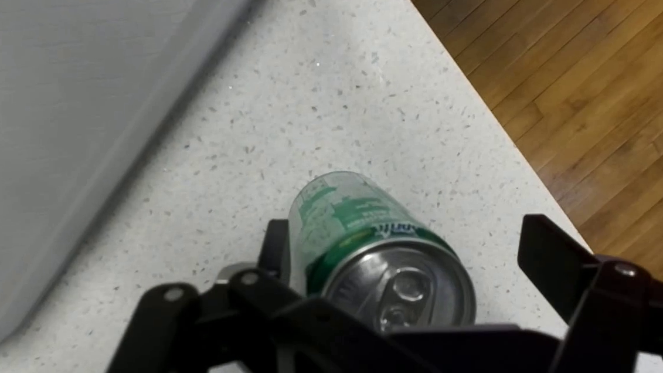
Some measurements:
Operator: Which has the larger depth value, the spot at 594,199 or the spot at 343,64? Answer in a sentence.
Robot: Ranking the spot at 594,199 and the spot at 343,64 by depth, the farther comes out as the spot at 594,199.
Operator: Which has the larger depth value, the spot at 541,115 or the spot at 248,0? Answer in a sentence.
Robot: Ranking the spot at 541,115 and the spot at 248,0 by depth, the farther comes out as the spot at 541,115.
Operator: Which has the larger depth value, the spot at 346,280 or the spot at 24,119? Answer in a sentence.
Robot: Ranking the spot at 346,280 and the spot at 24,119 by depth, the farther comes out as the spot at 24,119.
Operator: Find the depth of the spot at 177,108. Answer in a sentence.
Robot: The photo places the spot at 177,108 at a depth of 20.5cm.
